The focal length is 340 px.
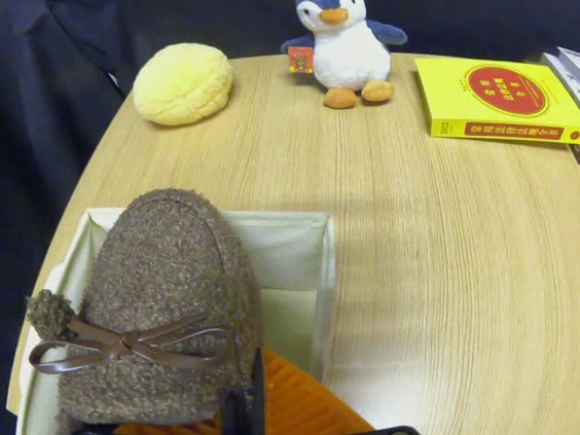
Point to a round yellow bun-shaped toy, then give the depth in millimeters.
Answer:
(182, 82), 455 millimeters

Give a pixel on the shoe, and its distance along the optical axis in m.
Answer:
(159, 295), 0.122 m

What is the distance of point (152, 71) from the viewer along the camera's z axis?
453mm

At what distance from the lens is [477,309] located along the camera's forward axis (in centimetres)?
31.5

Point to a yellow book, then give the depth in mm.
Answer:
[499, 102], 399 mm

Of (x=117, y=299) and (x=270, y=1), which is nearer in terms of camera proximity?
(x=117, y=299)

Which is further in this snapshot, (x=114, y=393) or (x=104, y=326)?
(x=104, y=326)

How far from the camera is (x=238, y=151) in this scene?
482 mm

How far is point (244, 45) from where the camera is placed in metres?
0.744

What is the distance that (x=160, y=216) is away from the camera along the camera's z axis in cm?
15.1

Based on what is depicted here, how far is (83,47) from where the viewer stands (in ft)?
2.379

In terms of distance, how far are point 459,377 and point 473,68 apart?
515mm

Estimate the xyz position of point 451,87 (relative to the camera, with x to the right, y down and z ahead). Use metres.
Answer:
(0.252, -0.220, 0.436)

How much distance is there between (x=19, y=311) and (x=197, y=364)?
98.5 cm

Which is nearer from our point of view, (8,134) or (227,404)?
(227,404)

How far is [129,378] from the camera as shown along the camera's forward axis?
0.294 feet

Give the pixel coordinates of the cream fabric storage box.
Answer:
(298, 259)

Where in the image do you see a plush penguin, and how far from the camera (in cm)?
(345, 43), 42.5 cm

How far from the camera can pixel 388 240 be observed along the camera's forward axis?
1.232 ft

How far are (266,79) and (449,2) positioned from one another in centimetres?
44.0

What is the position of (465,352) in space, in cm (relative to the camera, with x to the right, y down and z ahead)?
(18.8, 15.8, 29.2)

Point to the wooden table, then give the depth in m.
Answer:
(447, 264), 0.348 m

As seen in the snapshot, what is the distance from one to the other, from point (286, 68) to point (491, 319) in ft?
1.841
